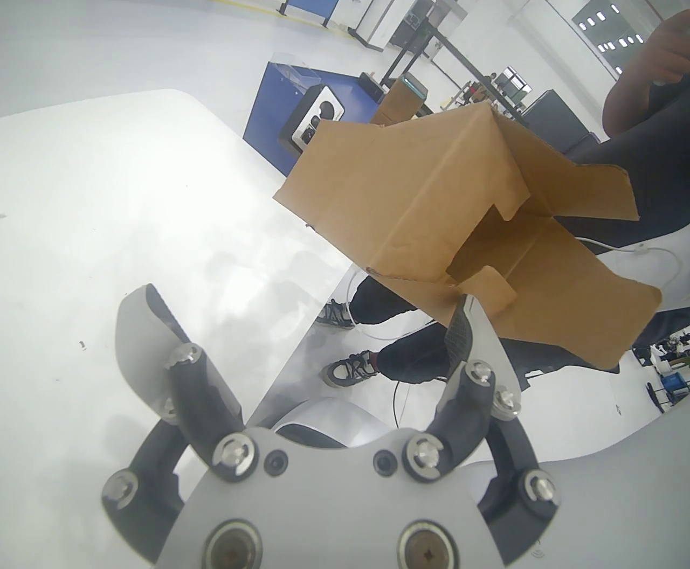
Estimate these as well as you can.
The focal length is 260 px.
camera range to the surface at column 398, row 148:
12.7 centimetres
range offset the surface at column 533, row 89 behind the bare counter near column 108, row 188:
484.4 centimetres
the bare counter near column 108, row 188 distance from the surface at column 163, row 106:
28.0 centimetres
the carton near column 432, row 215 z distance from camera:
10.8 centimetres
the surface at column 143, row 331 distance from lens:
7.2 centimetres
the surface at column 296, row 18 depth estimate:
382.7 centimetres
